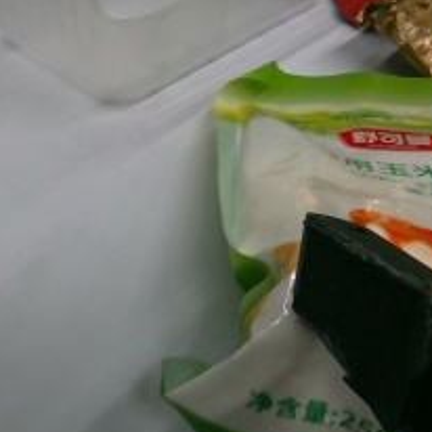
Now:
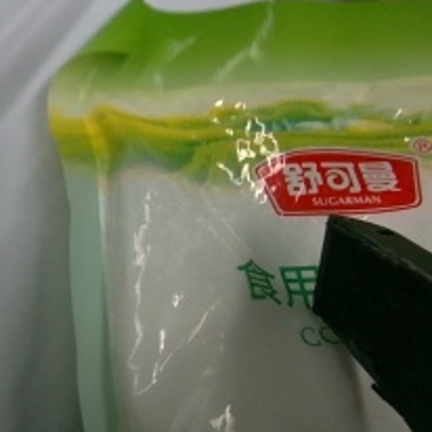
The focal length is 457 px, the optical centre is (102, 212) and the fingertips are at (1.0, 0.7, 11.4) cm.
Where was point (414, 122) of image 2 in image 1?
out of view
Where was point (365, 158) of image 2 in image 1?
[411, 133]
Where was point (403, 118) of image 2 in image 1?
out of view
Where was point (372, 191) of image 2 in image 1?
[411, 144]
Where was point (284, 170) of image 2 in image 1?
[353, 133]
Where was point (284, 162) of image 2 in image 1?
[353, 130]
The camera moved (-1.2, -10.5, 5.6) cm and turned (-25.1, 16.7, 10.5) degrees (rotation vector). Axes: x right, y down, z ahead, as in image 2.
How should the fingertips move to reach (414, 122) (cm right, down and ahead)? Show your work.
Match in image 1: out of view, so can't triangulate
Depth by eye ≈ 11.9 cm
Right of the camera = (x - centre x) * depth / focal length = (414 - 102) * 11.9 / 457 = 8.1 cm
Down from the camera = (y - centre y) * depth / focal length = (122 - 212) * 11.9 / 457 = -2.3 cm
Offset = (right, down, depth) - fingertips = (8.1, -2.3, 11.9) - (1.0, 0.7, 11.4) = (7.1, -3.0, 0.5) cm
If I closed now, would that point be between the fingertips? no
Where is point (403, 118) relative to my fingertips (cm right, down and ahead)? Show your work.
Match in image 1: out of view, so can't triangulate
Depth by eye ≈ 12.0 cm
Right of the camera = (x - centre x) * depth / focal length = (403 - 102) * 12.0 / 457 = 7.9 cm
Down from the camera = (y - centre y) * depth / focal length = (118 - 212) * 12.0 / 457 = -2.5 cm
Offset = (right, down, depth) - fingertips = (7.9, -2.5, 12.0) - (1.0, 0.7, 11.4) = (6.9, -3.2, 0.6) cm
If I closed now, would that point be between the fingertips? no
